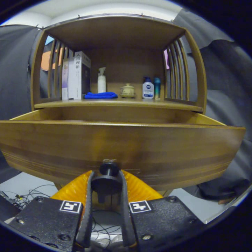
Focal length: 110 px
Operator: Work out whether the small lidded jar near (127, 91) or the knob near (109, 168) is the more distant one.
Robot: The small lidded jar
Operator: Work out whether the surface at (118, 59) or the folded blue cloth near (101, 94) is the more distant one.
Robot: The surface at (118, 59)
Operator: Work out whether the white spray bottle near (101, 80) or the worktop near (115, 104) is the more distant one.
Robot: The white spray bottle
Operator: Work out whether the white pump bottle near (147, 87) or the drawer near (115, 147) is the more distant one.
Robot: The white pump bottle
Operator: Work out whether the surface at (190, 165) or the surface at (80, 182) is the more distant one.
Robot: The surface at (190, 165)
